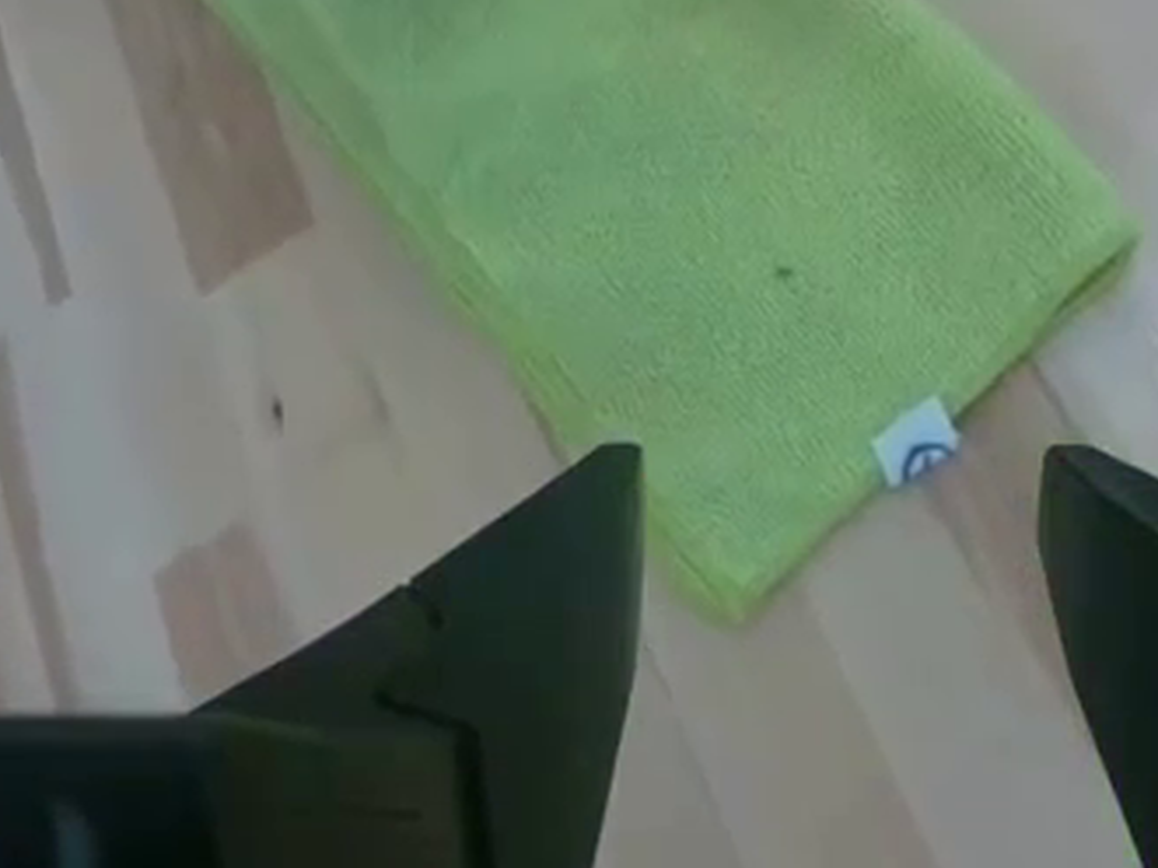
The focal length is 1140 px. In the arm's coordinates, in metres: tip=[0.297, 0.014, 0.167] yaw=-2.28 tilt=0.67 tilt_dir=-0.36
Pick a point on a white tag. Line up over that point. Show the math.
White tag: pixel (914, 446)
Going straight down, the gripper lands at: (973, 554)
Error right in the picture ≈ -0.013 m
Error up in the picture ≈ 0.027 m
Picture right, in the arm's axes = (cos(yaw), sin(yaw)) = (cos(-2.28), sin(-2.28)) = (-0.651, -0.759)
Picture up, in the arm's axes = (-sin(yaw), cos(yaw)) = (0.759, -0.651)
Move = error right × picture right + error up × picture up = -0.013 × (-0.651, -0.759) + 0.027 × (0.759, -0.651) = (0.029, -0.008) m
New position = tip + move = (0.297, 0.014) + (0.029, -0.008) = (0.326, 0.006) m
Length of the move = √(0.029² + (-0.008)²) = 0.030 m
Lined up before moving (within 0.02 m)? 0.030 ≥ 0.02, so no
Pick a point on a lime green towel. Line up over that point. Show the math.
Lime green towel: pixel (725, 183)
Going straight down, the gripper lands at: (973, 554)
Error right in the picture ≈ -0.063 m
Error up in the picture ≈ 0.103 m
Picture right, in the arm's axes = (cos(yaw), sin(yaw)) = (cos(-2.28), sin(-2.28)) = (-0.651, -0.759)
Picture up, in the arm's axes = (-sin(yaw), cos(yaw)) = (0.759, -0.651)
Move = error right × picture right + error up × picture up = -0.063 × (-0.651, -0.759) + 0.103 × (0.759, -0.651) = (0.119, -0.019) m
New position = tip + move = (0.297, 0.014) + (0.119, -0.019) = (0.416, -0.005) m
Length of the move = √(0.119² + (-0.019)²) = 0.121 m
Lined up before moving (within 0.02 m)? 0.121 ≥ 0.02, so no
